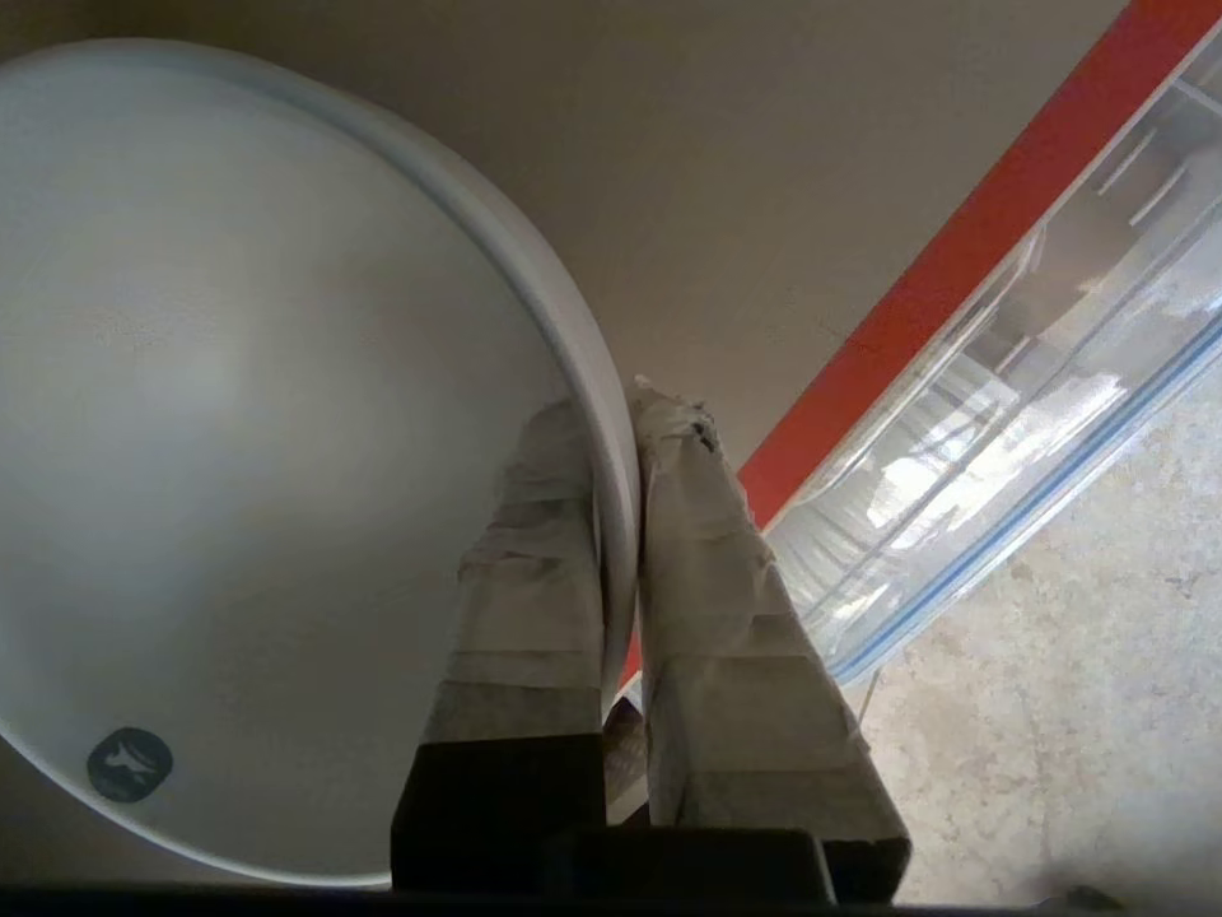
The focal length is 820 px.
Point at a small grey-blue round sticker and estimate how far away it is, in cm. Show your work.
Pixel: (130, 759)
Endpoints: (103, 739), (153, 790)
Size in the image = sqrt((153 - 103)**2 + (790 - 739)**2) = 71 px
Real size ~ 1.2 cm
Depth = focal length * real size / size in the image = 820 * 1.2 / 71 = 13.9 cm
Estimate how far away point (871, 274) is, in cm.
12.6
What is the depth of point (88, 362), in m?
0.138
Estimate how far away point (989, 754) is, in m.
0.586
